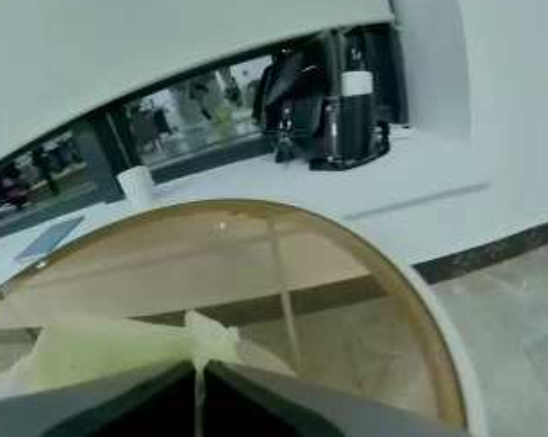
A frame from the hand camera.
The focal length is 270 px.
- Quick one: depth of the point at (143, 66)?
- 56.3 centimeters
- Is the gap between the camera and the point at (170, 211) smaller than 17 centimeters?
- No
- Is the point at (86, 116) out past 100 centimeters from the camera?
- No
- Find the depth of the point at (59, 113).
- 56.5 centimeters
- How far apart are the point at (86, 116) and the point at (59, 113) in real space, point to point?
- 8.0 centimeters
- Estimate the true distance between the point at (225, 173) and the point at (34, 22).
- 68.5 centimeters
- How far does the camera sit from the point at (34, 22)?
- 44.5 centimeters
